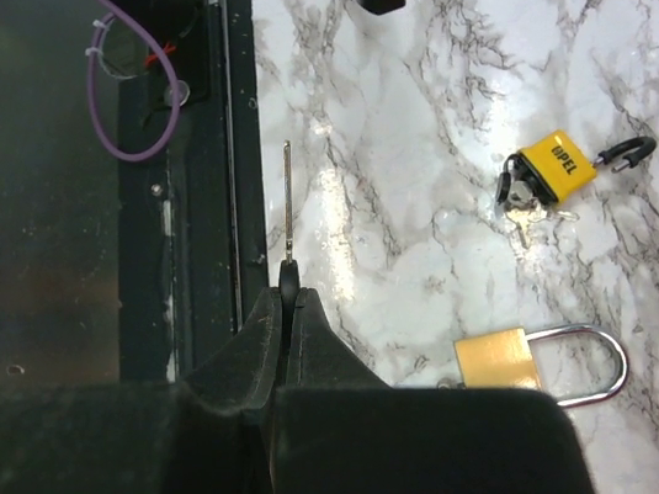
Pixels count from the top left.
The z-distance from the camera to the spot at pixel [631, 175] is 35.7 cm.
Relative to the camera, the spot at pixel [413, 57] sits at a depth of 42.3 cm.
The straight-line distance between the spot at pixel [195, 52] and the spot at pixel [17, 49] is 27.2 cm.
